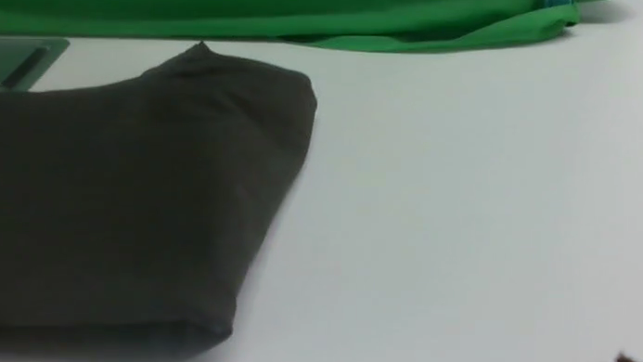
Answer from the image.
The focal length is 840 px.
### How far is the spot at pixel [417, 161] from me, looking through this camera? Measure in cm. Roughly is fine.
I'd estimate 50 cm.

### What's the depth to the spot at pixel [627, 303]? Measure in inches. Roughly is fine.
I'd say 15 in.

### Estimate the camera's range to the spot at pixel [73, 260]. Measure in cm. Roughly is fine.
Looks like 38 cm.

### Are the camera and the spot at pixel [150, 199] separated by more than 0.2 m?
yes

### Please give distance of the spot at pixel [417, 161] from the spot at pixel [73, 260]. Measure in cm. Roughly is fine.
The distance is about 21 cm.

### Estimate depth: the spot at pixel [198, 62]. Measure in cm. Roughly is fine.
54 cm.

